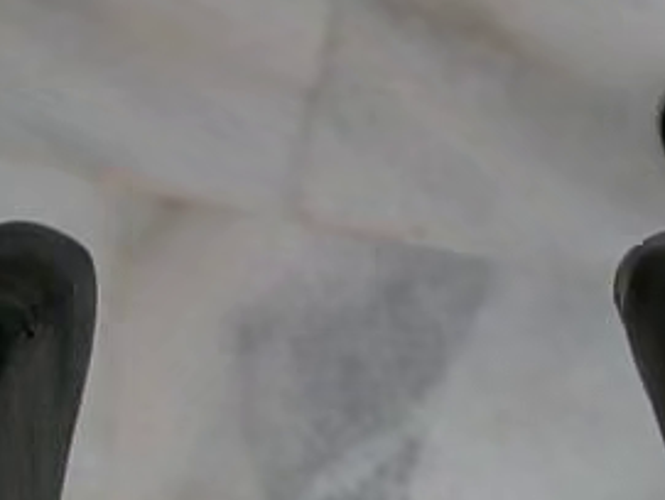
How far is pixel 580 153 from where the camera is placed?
62.4 cm

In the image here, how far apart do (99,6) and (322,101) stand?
6.42 inches

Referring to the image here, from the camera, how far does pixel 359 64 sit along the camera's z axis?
631mm

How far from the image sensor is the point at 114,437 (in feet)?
2.321

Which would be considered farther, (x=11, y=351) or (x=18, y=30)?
(x=18, y=30)

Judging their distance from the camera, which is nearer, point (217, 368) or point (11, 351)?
point (11, 351)

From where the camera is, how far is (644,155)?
619 millimetres

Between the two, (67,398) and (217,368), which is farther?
(217,368)

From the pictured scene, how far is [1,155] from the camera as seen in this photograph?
67.9 centimetres

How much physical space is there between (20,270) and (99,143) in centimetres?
60.1

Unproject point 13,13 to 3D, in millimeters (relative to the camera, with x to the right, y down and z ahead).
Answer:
(-217, -161, 659)

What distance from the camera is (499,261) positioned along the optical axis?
0.644 m

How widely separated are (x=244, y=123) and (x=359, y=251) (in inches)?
4.46

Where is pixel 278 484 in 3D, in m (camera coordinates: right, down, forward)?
(-0.037, 0.163, 0.697)

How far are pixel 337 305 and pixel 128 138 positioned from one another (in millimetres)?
180

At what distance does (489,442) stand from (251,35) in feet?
1.025

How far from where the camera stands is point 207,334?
681 millimetres

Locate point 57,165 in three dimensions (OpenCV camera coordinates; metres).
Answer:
(-0.189, -0.059, 0.673)

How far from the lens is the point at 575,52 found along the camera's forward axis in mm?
611

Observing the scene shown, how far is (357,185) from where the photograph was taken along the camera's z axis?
646 mm

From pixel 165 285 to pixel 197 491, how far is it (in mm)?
151
